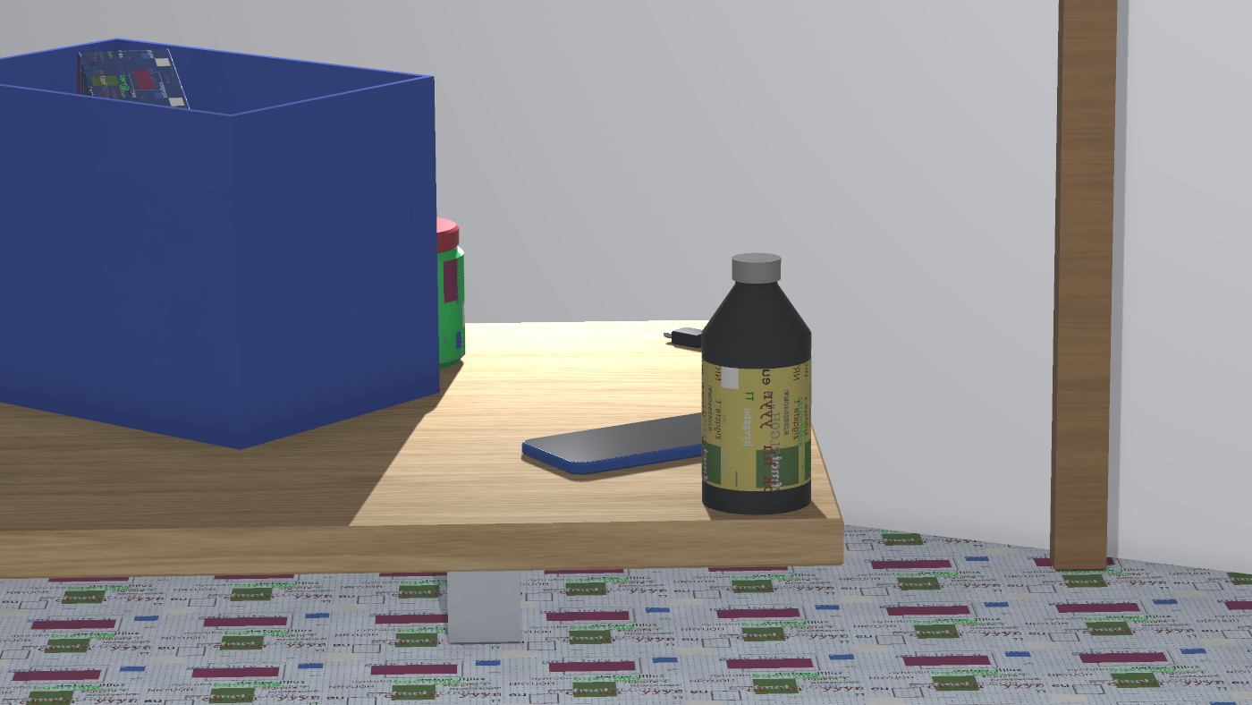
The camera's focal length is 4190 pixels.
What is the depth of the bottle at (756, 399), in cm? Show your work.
Actual span ≈ 16.0 cm
Endpoints: (756, 253), (756, 514)
Span in pixels = 514 − 253 = 261 px
Depth = focal length × actual span / span in pixels = 4190 × 16.0 / 261 = 256.9 cm
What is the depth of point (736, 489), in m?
2.559
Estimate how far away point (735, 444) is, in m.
2.553
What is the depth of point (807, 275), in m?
5.827
